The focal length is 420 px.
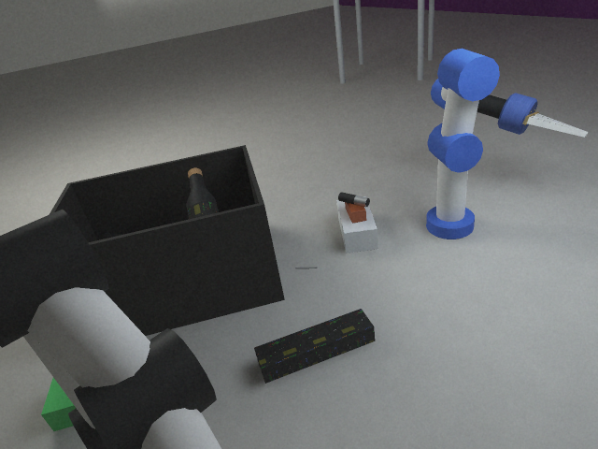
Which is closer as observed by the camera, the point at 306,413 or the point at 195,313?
the point at 306,413

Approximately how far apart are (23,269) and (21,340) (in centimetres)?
72.3

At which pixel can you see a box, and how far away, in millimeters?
(314, 344), 687 millimeters

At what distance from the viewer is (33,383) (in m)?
0.75

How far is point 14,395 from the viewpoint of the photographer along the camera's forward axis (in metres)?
0.73

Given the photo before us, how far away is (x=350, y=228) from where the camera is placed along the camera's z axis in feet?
3.03

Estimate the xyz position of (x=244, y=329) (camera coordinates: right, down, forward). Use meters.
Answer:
(-0.102, 0.196, 0.789)

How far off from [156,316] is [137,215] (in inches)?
11.91

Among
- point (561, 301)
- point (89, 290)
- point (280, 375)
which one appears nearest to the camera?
point (89, 290)

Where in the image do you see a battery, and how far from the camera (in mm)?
[354, 199], 936 mm

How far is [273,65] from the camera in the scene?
2.73 m

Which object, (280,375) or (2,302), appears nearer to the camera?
(2,302)

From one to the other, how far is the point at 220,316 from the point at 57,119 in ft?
6.80

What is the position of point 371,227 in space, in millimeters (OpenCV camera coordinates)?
(156, 7, 915)

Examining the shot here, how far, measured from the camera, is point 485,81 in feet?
2.49

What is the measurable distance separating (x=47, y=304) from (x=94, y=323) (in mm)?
32

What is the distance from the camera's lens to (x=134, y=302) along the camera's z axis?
0.77 metres

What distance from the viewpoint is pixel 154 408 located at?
28.4 cm

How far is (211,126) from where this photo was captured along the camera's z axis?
6.055ft
